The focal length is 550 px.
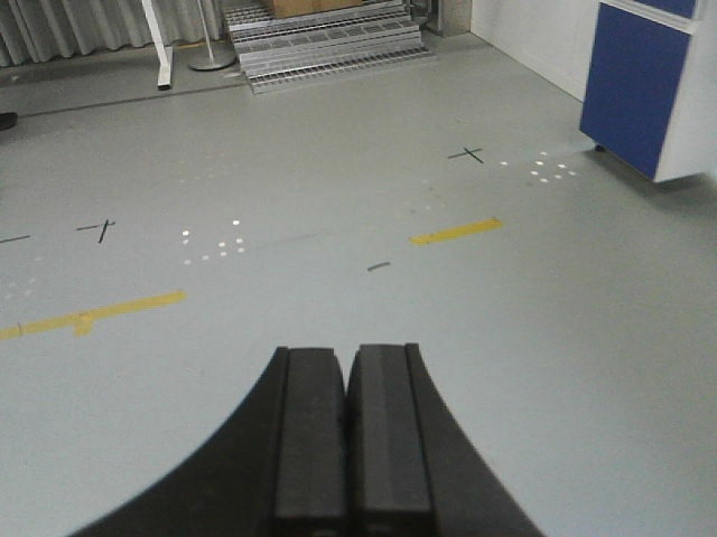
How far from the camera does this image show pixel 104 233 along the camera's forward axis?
1.80 metres

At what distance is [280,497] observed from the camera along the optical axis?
9.5 centimetres

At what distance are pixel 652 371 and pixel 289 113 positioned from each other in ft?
5.90

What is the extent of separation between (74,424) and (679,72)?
67.34 inches

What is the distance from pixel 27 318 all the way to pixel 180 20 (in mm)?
2454

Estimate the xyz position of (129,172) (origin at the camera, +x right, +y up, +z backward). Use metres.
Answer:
(-0.839, 0.272, -2.137)

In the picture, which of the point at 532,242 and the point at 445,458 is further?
the point at 532,242

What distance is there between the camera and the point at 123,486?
1.07 m

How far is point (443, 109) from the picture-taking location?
2.41 m

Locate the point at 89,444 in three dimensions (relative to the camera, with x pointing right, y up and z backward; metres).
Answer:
(-0.537, -0.421, -1.157)

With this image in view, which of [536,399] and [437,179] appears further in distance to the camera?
[437,179]

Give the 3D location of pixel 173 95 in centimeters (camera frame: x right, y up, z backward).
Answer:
(-87.3, 74.2, -278.3)

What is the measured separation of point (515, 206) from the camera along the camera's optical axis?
1.76m

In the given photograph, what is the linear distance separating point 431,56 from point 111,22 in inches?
75.06

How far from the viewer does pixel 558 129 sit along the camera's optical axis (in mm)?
2161

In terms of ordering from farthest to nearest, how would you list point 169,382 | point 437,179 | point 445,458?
point 437,179, point 169,382, point 445,458

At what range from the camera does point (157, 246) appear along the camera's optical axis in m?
1.72

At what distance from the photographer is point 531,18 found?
2616 millimetres

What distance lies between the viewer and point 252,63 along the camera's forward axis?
9.275ft

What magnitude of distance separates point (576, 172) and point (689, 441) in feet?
3.41

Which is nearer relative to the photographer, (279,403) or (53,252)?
(279,403)

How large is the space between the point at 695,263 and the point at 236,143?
165.5 centimetres

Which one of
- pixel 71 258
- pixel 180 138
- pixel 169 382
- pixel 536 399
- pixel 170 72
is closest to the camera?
pixel 536 399
